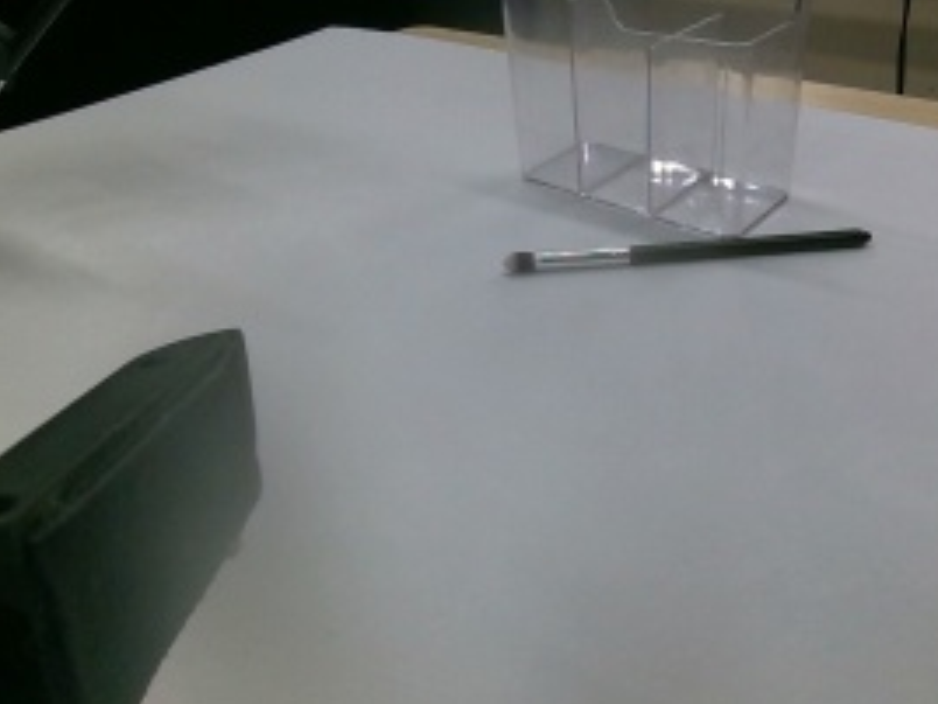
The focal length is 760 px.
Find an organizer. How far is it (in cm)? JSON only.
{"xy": [656, 82], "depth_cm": 31.3}
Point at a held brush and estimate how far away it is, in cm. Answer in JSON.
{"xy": [40, 15], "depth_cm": 31.2}
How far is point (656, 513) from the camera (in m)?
0.212
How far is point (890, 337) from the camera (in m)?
0.268
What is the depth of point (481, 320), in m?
0.297
